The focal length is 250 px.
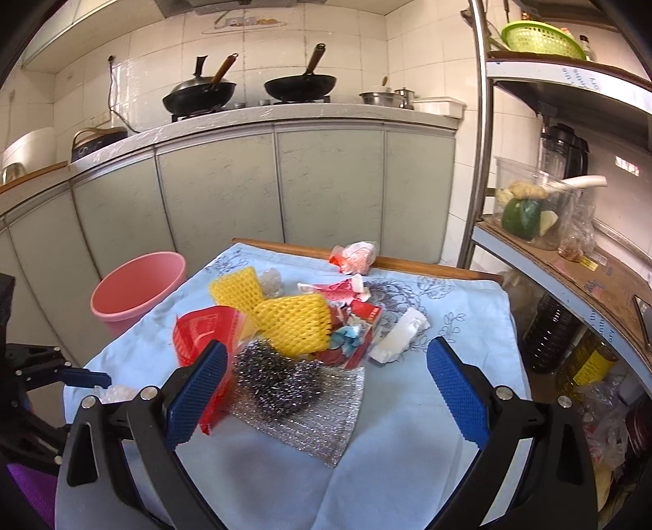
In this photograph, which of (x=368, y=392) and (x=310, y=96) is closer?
(x=368, y=392)

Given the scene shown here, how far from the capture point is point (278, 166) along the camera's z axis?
764mm

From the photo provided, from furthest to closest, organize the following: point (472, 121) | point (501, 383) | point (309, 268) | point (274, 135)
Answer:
point (472, 121) > point (274, 135) > point (309, 268) > point (501, 383)

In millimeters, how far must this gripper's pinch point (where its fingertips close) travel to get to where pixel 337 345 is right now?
92

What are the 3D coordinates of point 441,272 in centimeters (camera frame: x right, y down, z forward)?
(19.1, 0.4, 38.7)

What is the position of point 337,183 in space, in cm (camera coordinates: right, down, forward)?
(3.8, -30.6, 85.6)

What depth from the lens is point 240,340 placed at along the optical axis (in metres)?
0.202

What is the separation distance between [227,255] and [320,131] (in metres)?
0.544

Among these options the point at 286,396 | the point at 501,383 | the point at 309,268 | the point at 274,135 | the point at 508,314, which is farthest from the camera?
the point at 274,135

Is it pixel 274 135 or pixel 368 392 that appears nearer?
pixel 368 392

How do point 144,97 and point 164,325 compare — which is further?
point 144,97

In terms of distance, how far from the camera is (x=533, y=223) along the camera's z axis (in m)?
0.381

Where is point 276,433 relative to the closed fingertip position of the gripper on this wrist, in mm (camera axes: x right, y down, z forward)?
(-45, 105, 52)

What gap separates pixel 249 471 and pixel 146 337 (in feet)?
0.763

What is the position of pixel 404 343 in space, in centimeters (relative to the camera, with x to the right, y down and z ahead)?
(8.7, 8.1, 26.0)

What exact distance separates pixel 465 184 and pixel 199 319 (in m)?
1.128

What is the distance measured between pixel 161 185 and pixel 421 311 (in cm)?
81.2

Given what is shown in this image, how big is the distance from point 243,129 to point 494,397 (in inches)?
32.74

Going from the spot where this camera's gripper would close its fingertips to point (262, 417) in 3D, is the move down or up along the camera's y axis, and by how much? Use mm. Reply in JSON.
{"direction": "down", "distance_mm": 94}

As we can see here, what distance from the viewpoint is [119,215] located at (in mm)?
631

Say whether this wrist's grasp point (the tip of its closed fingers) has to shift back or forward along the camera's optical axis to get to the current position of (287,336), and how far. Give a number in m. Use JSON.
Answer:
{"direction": "forward", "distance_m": 0.076}

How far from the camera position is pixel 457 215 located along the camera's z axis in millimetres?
1042

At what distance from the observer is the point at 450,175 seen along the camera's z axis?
3.259ft

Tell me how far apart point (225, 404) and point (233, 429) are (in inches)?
1.11

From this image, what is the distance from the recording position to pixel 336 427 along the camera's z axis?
176mm

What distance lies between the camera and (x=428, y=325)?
28.9cm

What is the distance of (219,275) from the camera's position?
16.05 inches
